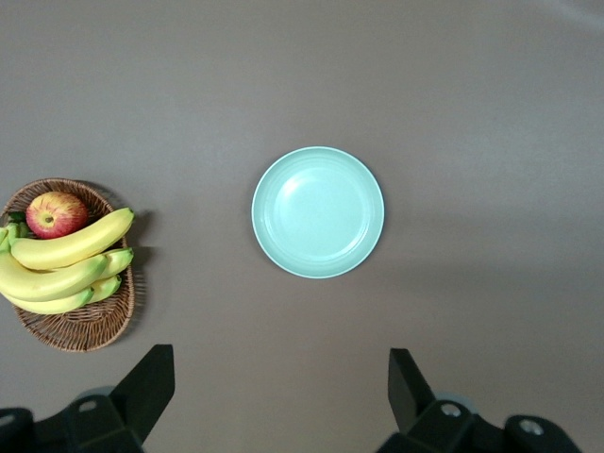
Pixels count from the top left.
Operator: Tell me the distance from the viewpoint to pixel 227,215.
Options: 2228 mm | 4363 mm | 581 mm | 1138 mm
Robot: 581 mm
Operator: Give the depth of pixel 243,238 relative to the camera.
Options: 159 mm | 585 mm | 305 mm
Robot: 585 mm
Operator: How far off is pixel 262,381 from whoever took this picture?
Options: 617 mm | 412 mm
Robot: 617 mm
